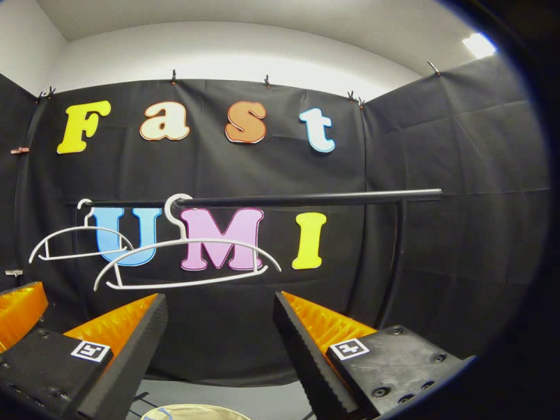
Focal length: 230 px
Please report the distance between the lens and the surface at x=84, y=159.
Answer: Around 0.683 m
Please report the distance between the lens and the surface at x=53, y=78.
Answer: Around 0.530 m
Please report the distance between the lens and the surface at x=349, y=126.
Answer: Around 1.241 m
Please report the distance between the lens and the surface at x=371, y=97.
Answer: Around 1.422 m
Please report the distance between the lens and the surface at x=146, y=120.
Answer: Around 0.802 m
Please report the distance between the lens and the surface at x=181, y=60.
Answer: Around 0.977 m
